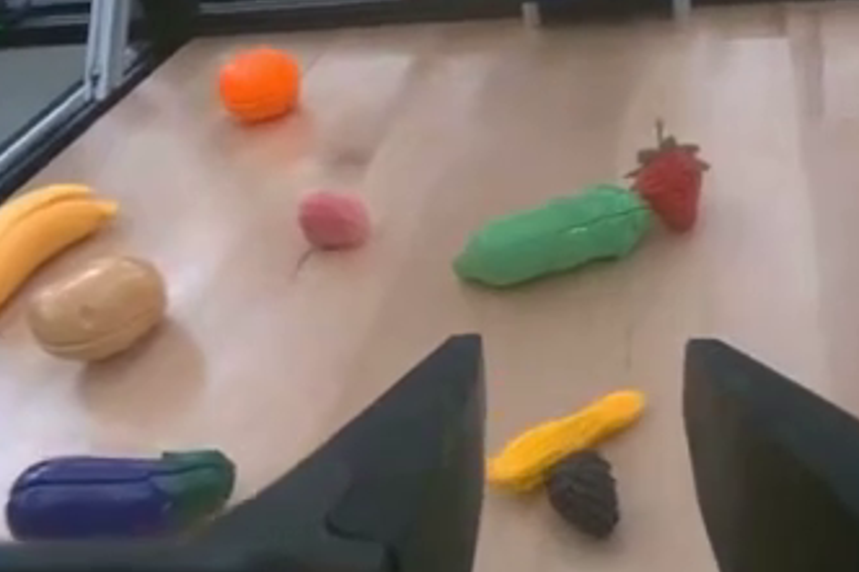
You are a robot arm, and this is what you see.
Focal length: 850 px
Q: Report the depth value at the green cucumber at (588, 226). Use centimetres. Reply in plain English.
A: Looking through the camera, the green cucumber at (588, 226) is about 37.4cm away.
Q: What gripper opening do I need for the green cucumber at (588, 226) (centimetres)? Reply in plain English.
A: The width of the green cucumber at (588, 226) is 3.1cm.
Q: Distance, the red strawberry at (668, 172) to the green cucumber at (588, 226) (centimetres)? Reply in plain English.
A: From the red strawberry at (668, 172) to the green cucumber at (588, 226) it is 5.0cm.
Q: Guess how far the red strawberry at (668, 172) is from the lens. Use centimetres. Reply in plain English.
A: The z-distance from the camera to the red strawberry at (668, 172) is 39.2cm.
